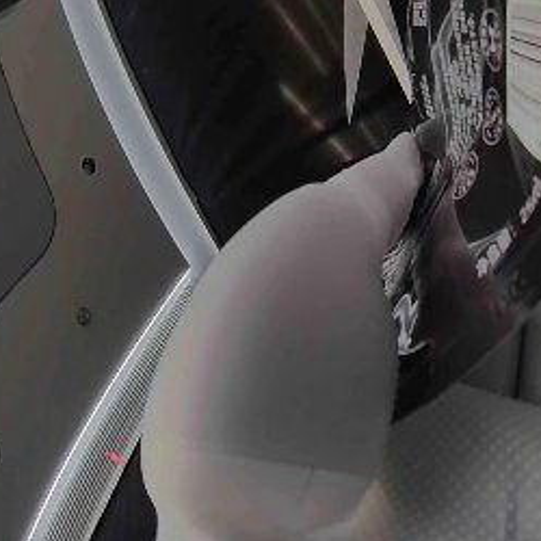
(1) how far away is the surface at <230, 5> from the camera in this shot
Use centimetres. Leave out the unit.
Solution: 123.4
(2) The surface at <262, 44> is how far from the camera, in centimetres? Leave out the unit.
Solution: 127.0
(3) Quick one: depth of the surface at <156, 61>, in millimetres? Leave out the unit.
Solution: 1529
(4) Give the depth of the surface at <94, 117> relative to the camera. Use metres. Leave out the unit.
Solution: 1.431
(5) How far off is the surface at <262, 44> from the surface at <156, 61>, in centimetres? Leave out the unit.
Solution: 69.4
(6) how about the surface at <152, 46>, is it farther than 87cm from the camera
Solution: Yep
